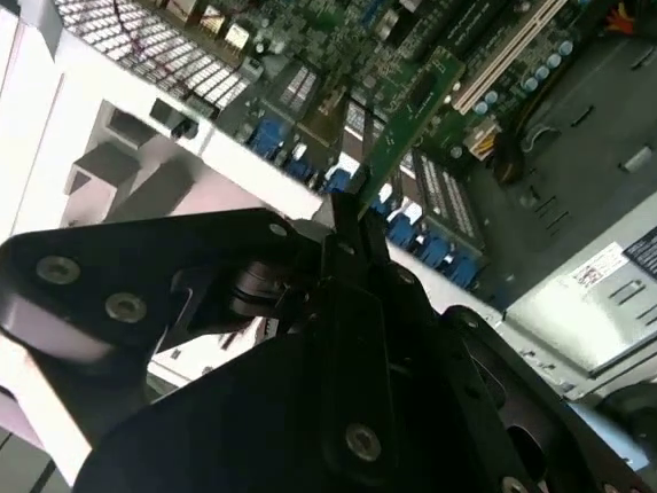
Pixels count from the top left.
depth of the spot at (405, 22)
(Unit: meters) Answer: About 0.289m.
depth of the spot at (456, 116)
(Unit: meters) Answer: About 0.317m.
depth of the spot at (589, 59)
(Unit: meters) Answer: About 0.277m.
